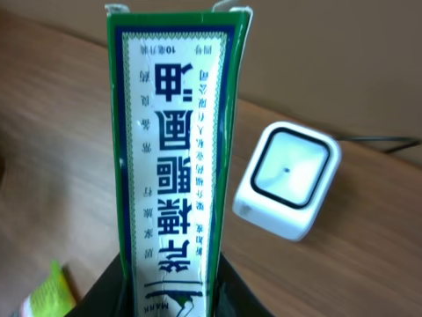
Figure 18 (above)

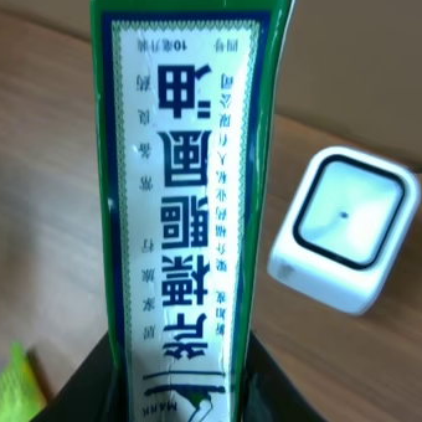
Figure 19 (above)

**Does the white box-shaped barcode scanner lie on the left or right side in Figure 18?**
right

